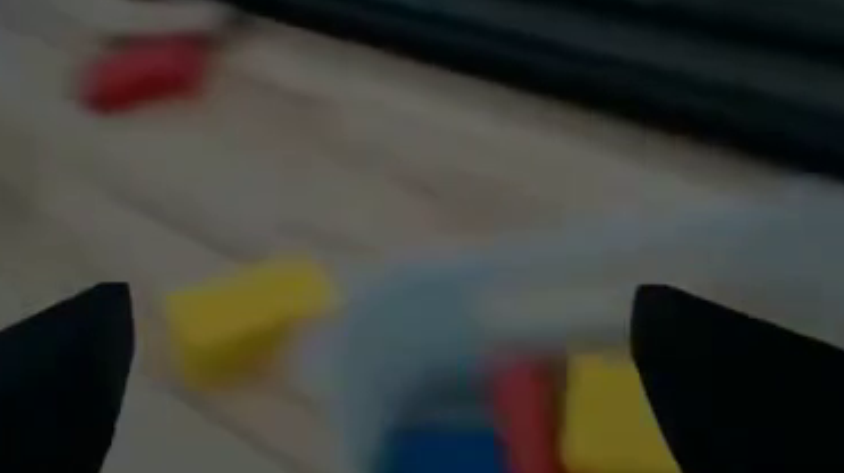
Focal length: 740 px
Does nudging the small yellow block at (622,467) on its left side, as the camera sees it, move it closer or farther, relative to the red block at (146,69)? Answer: farther
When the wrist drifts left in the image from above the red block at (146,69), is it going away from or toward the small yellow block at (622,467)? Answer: away from
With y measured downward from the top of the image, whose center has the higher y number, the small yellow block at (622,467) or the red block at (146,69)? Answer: the small yellow block
